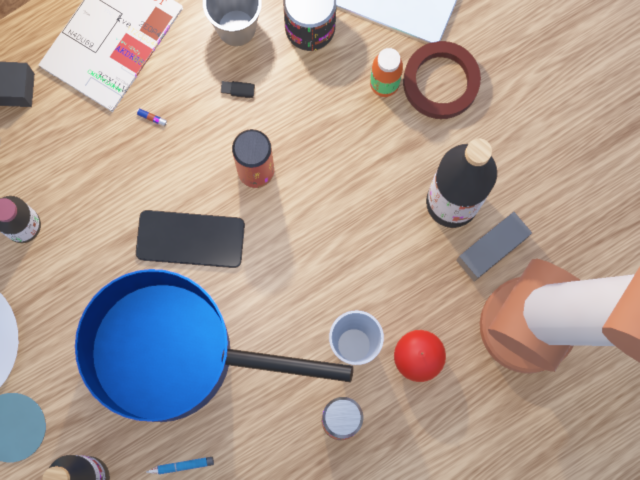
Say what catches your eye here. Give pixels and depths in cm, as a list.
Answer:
- cup (233,18): 188.4 cm

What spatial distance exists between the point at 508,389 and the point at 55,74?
787mm

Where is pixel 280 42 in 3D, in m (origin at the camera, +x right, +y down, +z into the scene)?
(-0.058, -0.288, 1.882)

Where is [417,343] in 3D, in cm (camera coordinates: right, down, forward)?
(13.2, 14.0, 174.3)

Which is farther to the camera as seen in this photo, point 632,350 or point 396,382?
point 396,382

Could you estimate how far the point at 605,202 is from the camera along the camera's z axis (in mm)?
1843

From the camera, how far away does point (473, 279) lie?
1814 mm

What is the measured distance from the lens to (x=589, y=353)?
71.08 inches

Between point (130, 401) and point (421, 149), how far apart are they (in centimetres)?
54.5

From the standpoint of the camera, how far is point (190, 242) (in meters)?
1.822

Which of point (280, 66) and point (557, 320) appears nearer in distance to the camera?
point (557, 320)

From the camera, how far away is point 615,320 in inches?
49.97

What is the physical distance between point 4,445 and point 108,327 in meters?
0.214

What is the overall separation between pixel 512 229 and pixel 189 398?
50.6 centimetres

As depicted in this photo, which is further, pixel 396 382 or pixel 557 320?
pixel 396 382

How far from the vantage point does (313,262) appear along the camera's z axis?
71.88 inches

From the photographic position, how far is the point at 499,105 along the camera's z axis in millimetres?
1868

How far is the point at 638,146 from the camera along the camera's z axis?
1.858 metres
